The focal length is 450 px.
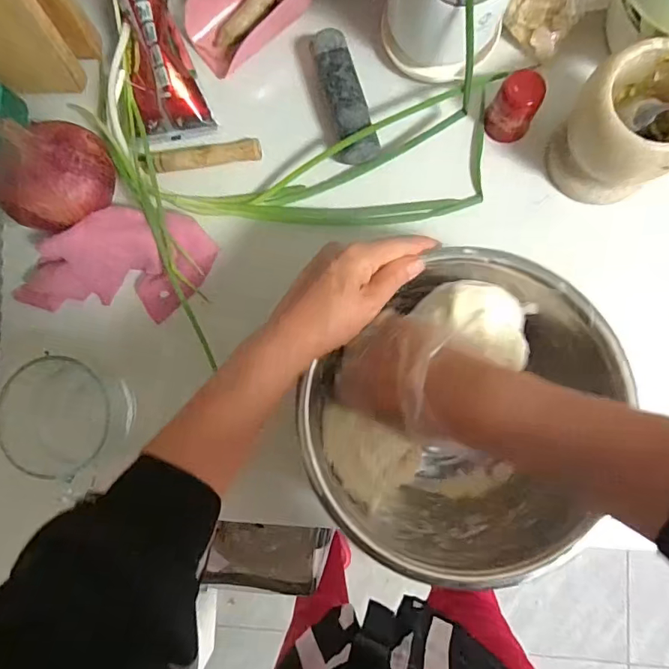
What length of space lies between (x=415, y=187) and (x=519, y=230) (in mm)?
164

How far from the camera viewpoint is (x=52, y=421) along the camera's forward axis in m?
0.44

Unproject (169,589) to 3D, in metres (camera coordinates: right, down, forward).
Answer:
(-0.096, 0.148, 0.265)

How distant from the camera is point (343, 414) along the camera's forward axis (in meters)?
0.37

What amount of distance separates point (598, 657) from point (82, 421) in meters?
1.30

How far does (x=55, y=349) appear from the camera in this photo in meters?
0.49

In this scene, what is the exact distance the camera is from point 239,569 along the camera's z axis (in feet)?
1.65

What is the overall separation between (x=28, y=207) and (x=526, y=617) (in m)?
1.43

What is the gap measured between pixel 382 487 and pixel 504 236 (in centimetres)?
37.0

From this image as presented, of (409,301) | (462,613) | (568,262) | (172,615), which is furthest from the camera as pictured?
(462,613)

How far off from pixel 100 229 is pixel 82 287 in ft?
0.24

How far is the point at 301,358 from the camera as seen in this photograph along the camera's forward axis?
313 mm

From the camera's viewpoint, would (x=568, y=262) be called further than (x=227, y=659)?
No

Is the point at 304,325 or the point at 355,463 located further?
the point at 355,463

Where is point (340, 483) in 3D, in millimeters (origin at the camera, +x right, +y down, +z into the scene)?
(5, 120, 366)

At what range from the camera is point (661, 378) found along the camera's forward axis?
482 mm

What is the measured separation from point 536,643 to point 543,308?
3.997 ft

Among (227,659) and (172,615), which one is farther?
(227,659)

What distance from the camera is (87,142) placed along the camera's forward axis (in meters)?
0.44

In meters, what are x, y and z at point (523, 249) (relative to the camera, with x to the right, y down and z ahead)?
(0.237, -0.107, 0.573)

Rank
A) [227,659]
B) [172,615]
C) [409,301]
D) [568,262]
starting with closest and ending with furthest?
[172,615] → [409,301] → [568,262] → [227,659]

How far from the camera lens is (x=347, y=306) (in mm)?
323

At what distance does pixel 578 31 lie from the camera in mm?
458
